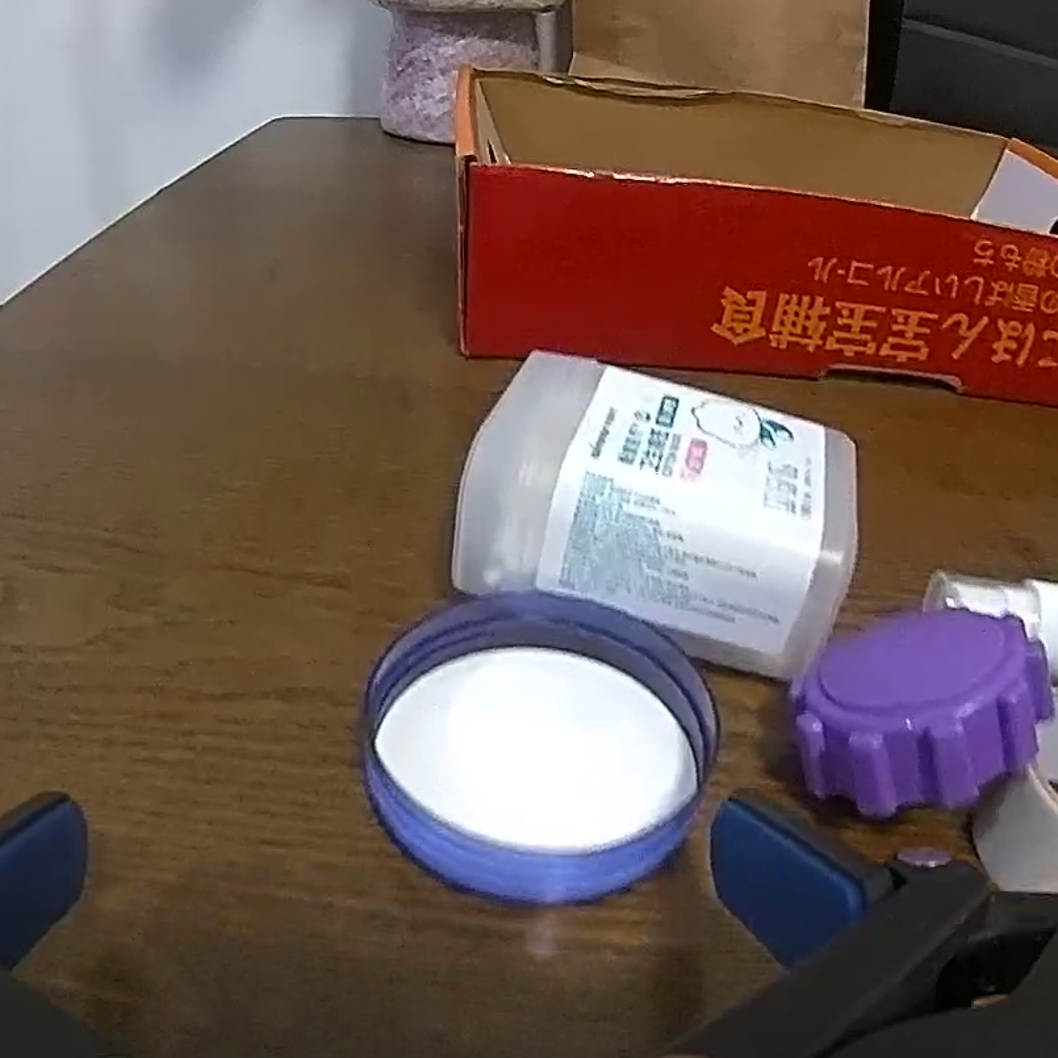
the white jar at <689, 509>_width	82 millimetres
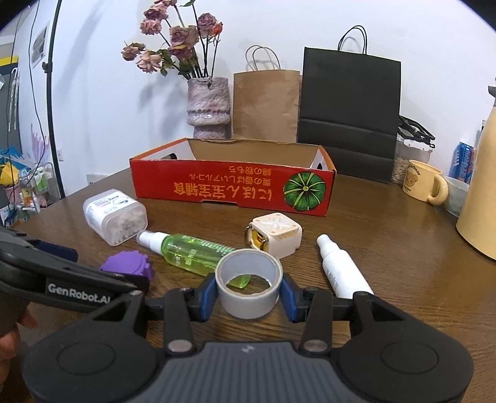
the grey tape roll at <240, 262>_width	38 millimetres
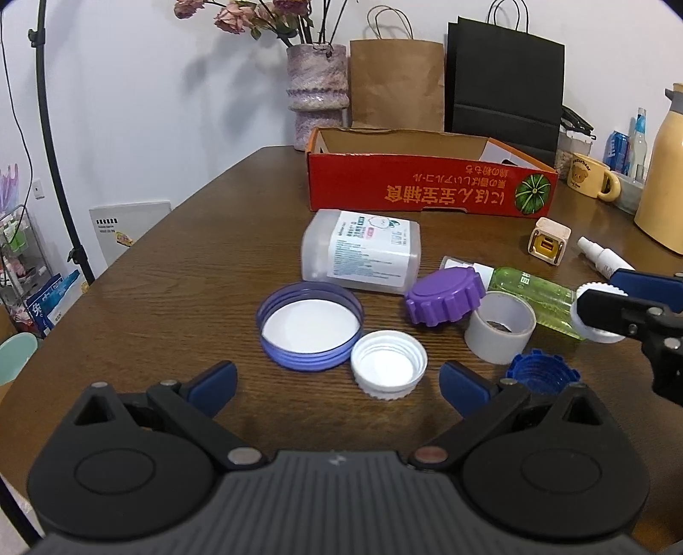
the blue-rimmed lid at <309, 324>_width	67 millimetres
